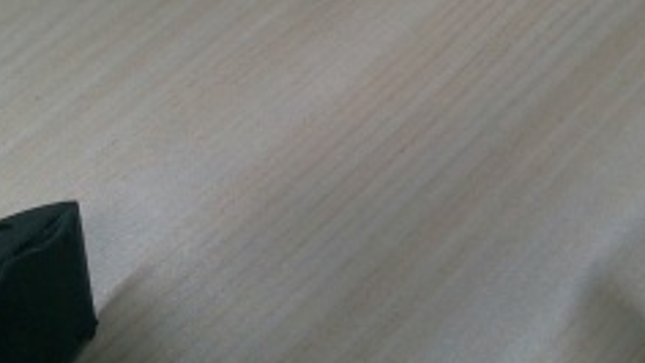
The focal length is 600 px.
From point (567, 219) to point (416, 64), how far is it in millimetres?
43

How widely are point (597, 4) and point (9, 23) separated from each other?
127 millimetres

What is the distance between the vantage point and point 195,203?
108mm

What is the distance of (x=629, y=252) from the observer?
0.338 feet

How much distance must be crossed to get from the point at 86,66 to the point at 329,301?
0.231 ft

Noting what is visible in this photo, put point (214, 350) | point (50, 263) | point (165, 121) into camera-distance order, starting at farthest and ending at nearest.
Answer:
point (165, 121)
point (214, 350)
point (50, 263)

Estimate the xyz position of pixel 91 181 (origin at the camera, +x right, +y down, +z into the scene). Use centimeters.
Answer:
(-4.3, 0.0, 11.1)

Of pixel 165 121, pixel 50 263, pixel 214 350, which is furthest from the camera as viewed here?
pixel 165 121

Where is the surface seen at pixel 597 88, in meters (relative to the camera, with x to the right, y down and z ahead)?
(0.055, -0.019, 0.119)

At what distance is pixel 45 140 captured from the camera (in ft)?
0.376

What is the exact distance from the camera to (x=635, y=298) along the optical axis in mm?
99

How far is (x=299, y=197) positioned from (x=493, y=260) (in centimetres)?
3.6

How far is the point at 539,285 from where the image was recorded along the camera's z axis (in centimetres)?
10.0

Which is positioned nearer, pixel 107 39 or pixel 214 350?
pixel 214 350

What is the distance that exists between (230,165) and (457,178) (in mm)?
42

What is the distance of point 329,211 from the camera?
107 millimetres

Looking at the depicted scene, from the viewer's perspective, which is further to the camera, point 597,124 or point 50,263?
point 597,124

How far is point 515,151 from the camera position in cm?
11.2

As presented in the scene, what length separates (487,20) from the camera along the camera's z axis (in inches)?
5.01

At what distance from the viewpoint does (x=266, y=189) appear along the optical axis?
0.109 metres

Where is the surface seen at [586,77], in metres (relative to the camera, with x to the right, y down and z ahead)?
(0.053, -0.021, 0.120)

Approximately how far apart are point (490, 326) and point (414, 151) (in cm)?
3.5

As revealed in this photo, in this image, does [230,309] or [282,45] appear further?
[282,45]
